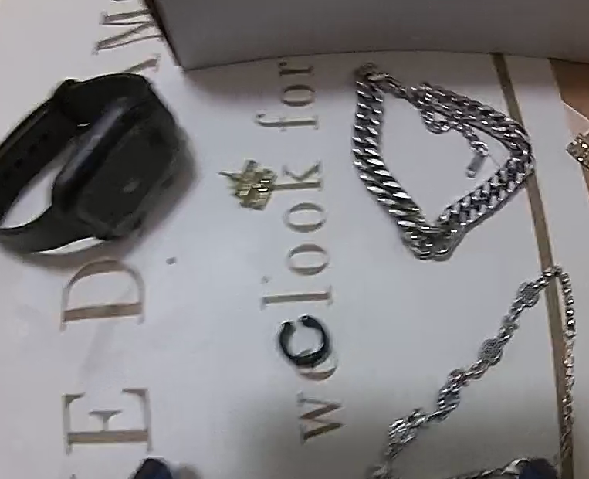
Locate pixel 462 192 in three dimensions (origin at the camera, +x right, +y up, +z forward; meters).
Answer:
(0.052, 0.016, 0.143)

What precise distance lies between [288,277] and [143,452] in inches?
2.60

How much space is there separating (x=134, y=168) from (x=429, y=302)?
0.303 feet

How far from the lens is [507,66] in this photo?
0.16 metres

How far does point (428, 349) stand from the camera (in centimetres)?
12.8

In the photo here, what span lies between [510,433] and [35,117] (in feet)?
0.58

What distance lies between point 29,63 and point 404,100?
0.15m

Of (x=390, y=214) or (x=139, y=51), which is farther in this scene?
(x=139, y=51)

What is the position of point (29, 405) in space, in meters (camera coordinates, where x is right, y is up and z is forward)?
(-0.085, -0.048, 0.127)

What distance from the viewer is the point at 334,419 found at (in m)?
0.12

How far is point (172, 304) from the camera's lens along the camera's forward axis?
0.442ft

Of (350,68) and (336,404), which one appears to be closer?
(336,404)

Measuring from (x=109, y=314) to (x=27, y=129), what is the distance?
0.07 metres

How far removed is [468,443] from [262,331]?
0.222 ft

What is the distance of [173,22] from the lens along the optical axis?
0.14 metres

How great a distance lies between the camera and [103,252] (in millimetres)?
141

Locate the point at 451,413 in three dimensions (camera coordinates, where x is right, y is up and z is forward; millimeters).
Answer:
(44, -48, 122)

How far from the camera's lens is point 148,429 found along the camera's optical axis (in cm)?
12.4

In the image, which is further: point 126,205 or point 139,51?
point 139,51

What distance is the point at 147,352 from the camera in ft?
0.43

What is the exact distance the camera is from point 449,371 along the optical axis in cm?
12.6
